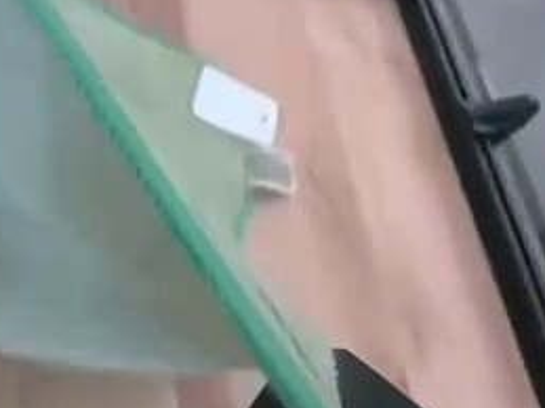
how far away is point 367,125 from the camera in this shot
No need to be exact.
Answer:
45 cm.
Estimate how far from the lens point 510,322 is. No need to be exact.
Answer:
41 cm.
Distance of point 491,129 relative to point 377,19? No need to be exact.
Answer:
12 cm.
